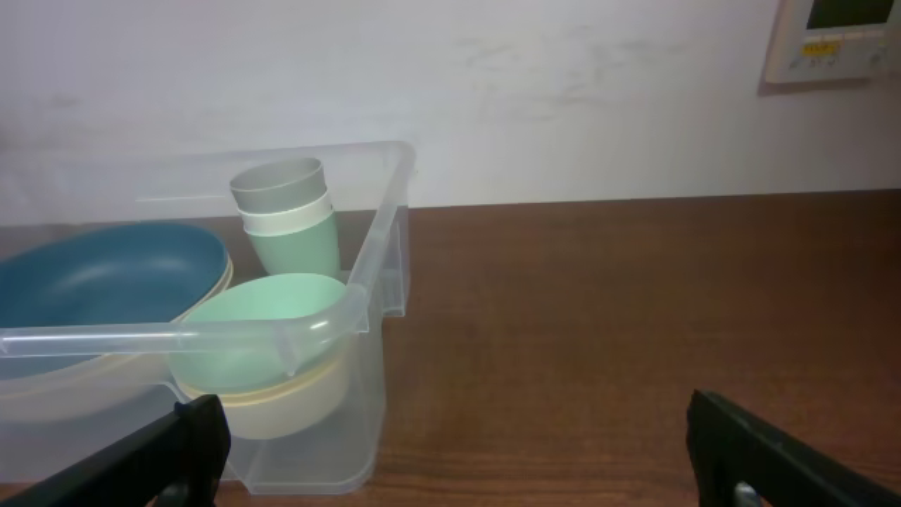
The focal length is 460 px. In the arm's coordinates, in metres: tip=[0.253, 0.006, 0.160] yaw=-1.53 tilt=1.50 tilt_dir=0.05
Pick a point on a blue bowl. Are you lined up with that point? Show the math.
Blue bowl: at (130, 273)
Going straight down, the gripper lands: below the picture
Offset right in the picture ≈ -0.310 m
Offset up in the picture ≈ 0.295 m
Picture right, in the arm's axes = (cos(yaw), sin(yaw)) = (cos(-1.53), sin(-1.53)) = (0.041, -0.999)
Picture up, in the arm's axes = (-sin(yaw), cos(yaw)) = (0.999, 0.041)
Move = offset right * picture right + offset up * picture up = -0.310 * (0.041, -0.999) + 0.295 * (0.999, 0.041) = (0.282, 0.322) m
New position = tip + move = (0.253, 0.006) + (0.282, 0.322) = (0.535, 0.328) m
Length of the move = sqrt(0.282^2 + 0.322^2) = 0.428 m
Lined up (within 0.02 m)? 0.428 >= 0.02, so no
